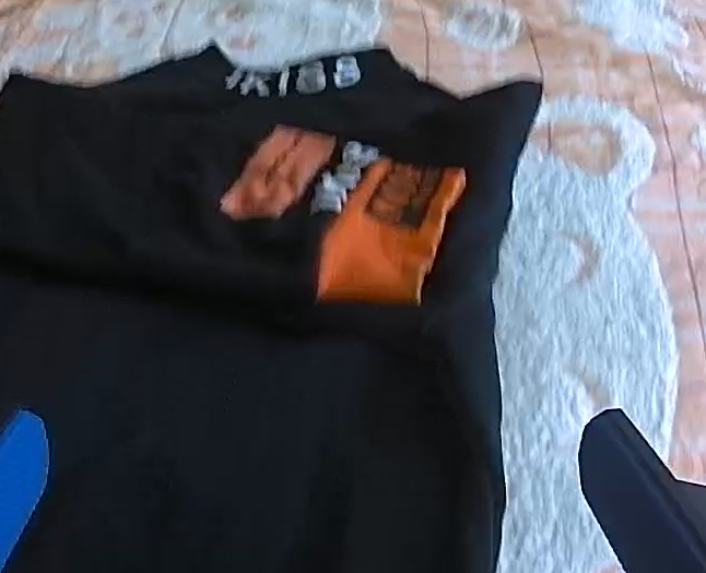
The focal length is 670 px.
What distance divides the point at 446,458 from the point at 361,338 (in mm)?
71

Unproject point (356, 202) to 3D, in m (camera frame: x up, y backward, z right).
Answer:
(0.042, -0.334, 0.002)

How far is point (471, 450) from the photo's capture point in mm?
255

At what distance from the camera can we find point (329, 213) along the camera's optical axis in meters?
0.331

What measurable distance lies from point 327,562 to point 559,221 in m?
0.214

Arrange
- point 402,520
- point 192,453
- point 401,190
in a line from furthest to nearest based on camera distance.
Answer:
1. point 401,190
2. point 192,453
3. point 402,520

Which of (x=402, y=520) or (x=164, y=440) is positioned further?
(x=164, y=440)

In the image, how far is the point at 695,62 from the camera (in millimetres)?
430

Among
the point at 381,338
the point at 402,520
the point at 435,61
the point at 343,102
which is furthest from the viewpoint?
the point at 435,61

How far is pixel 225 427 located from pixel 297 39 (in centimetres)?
33.6

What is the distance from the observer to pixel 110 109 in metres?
0.416

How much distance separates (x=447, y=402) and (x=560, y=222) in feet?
0.436

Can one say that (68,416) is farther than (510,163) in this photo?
No

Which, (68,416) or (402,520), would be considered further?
(68,416)

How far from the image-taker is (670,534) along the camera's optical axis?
81 mm

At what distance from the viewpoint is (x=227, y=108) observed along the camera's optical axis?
42.8 cm

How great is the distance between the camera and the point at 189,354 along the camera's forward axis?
1.003ft

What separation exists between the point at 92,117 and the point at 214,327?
192 mm

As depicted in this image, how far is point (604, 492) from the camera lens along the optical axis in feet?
0.330

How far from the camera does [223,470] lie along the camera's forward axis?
264 mm

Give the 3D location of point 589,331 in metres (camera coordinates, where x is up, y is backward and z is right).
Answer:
(-0.022, -0.299, 0.110)

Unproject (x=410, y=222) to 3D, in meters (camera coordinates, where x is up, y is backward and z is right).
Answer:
(0.031, -0.325, 0.028)

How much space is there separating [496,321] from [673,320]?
87 millimetres
